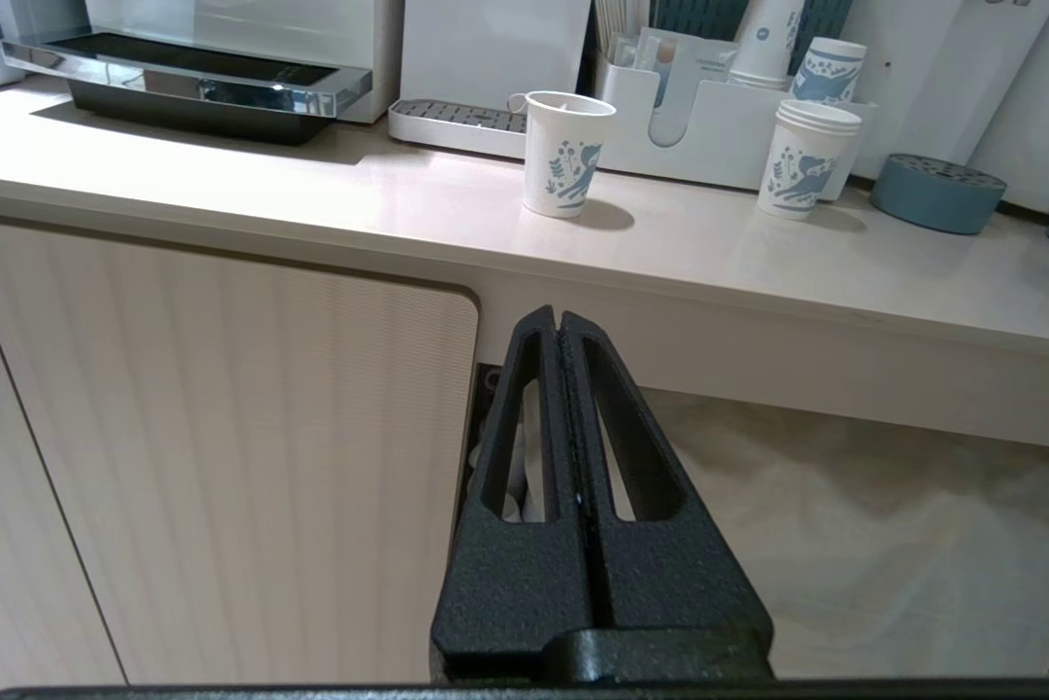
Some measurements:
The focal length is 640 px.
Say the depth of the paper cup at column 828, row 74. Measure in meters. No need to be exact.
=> 0.63
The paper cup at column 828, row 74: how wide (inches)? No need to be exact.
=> 2
